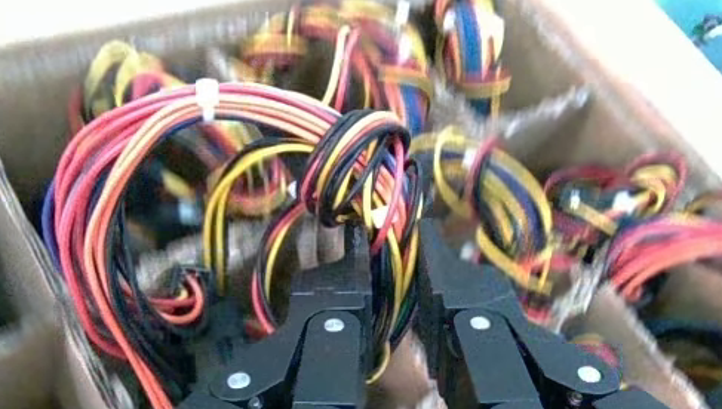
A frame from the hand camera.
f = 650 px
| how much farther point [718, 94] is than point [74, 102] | 768 mm |
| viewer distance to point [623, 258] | 273 mm |
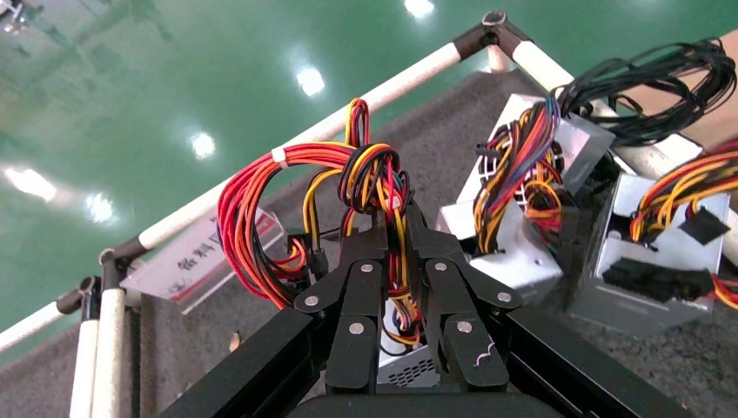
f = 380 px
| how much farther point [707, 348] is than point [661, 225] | 100 mm |
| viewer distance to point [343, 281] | 118 mm |
